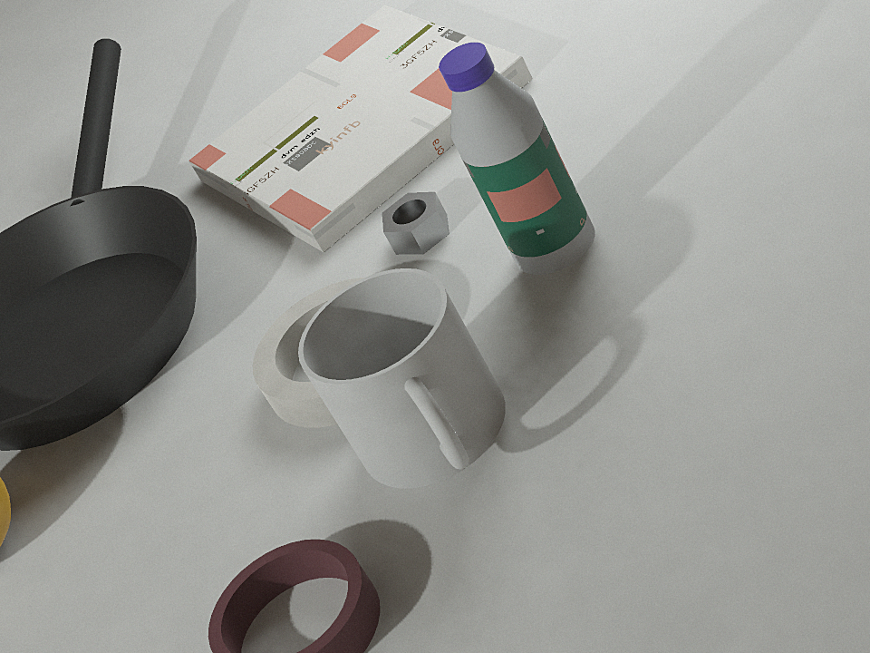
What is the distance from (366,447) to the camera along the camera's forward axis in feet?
3.63

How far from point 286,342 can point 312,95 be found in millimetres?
277

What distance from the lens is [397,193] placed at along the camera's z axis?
4.417 feet

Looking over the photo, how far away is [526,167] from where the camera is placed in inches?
45.76

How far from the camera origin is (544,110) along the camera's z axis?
4.419 feet

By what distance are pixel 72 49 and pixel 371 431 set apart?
0.76m

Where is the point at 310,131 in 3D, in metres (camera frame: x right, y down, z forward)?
(-0.090, -0.140, 1.411)

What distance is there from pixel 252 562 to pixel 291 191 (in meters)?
0.35

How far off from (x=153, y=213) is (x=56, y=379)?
0.14 m

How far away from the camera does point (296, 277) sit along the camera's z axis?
4.336 ft

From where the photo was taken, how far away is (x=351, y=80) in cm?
144.2

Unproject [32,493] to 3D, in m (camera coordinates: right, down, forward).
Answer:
(-0.260, 0.108, 1.265)

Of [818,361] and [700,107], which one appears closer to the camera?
[818,361]

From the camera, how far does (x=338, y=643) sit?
1.02 meters

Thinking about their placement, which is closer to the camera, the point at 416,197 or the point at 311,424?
the point at 311,424

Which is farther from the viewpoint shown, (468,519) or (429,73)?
(429,73)

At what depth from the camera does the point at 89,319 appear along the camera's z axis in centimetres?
138.3

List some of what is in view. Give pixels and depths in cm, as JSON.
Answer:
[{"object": "nut", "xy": [415, 223], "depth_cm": 127.3}, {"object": "mug", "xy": [412, 397], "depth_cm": 105.6}]
